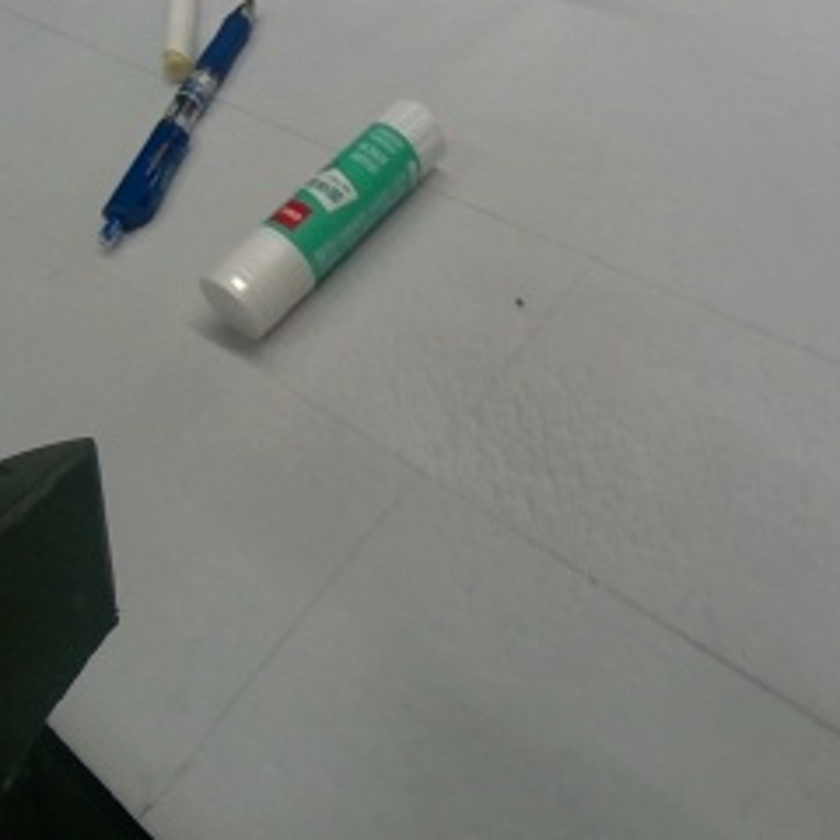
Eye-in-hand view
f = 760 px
- The blue pen at (138,197) doesn't move. Which way, right or left, does the glue stick at (327,218) need to travel in the image to reach it?
[A] right [B] left
- B
- I'm curious, is the glue stick at (327,218) wider than 1 centimetre?
[A] Yes [B] No
- A
